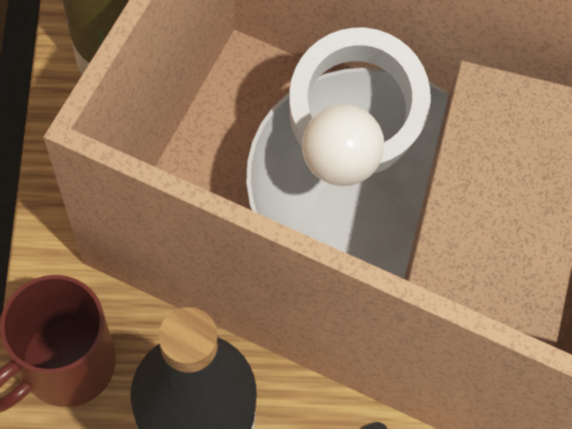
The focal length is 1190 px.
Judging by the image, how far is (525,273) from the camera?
778 millimetres

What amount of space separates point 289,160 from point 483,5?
0.193m

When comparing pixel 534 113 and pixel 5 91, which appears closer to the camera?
pixel 534 113

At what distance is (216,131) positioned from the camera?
3.251ft

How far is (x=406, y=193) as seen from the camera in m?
0.948

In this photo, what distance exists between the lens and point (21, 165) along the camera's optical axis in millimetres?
975

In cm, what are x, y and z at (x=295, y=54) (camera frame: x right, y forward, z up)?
(0.8, 102.3, 13.8)

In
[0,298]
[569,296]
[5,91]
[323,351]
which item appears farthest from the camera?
[5,91]

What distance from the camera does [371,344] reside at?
80.2 centimetres

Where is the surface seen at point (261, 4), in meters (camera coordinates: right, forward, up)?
(-0.020, 0.977, 0.173)

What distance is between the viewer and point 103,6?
87.9cm

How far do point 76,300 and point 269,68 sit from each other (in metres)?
0.275

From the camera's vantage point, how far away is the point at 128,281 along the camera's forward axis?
3.052ft

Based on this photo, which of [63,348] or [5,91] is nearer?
[63,348]

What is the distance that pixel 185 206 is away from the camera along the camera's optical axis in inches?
28.91

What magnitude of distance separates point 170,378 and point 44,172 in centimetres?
37.5

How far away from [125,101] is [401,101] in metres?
0.234
